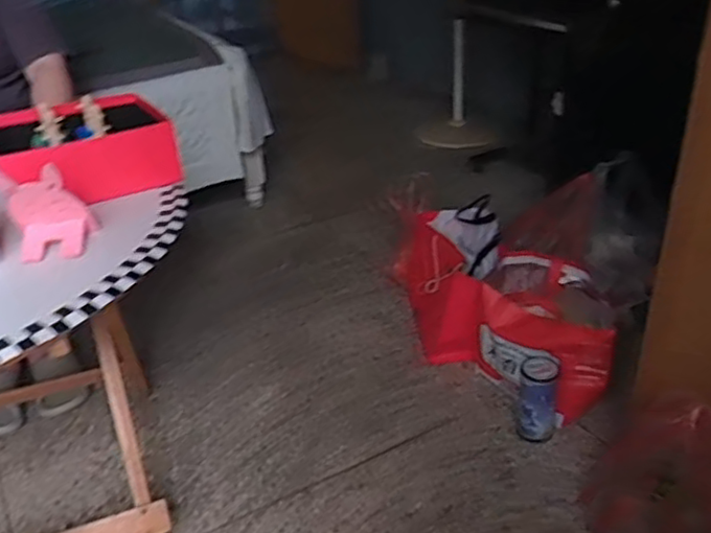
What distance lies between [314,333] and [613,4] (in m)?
1.306

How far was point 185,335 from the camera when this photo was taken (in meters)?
1.693

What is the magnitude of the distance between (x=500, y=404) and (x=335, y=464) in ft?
1.261

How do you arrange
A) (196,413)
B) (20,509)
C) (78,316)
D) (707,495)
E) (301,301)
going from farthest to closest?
1. (301,301)
2. (196,413)
3. (20,509)
4. (707,495)
5. (78,316)

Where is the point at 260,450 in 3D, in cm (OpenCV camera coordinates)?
(-18.7, 36.6, 134.9)

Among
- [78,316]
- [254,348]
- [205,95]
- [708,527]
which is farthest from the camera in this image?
[205,95]

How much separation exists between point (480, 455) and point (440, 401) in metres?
0.171

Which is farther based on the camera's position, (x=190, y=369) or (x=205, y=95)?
(x=205, y=95)

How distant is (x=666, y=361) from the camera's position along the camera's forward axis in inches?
41.40

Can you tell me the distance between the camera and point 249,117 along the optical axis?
2134 mm

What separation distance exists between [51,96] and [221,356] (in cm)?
67.5

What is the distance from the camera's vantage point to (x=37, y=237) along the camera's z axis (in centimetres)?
89.8

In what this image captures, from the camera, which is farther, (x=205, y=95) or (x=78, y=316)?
(x=205, y=95)

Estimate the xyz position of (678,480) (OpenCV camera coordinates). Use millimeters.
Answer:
(556, 369, 1139)

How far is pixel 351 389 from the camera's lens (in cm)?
149.8

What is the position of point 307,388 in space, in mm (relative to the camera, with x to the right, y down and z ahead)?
(-105, 271, 1508)

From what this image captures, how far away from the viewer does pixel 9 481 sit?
1.330m

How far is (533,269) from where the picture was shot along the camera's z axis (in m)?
1.495

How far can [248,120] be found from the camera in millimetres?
2135

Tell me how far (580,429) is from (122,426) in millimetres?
876

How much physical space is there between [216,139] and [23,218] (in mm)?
1240

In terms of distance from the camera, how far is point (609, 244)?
171.8cm
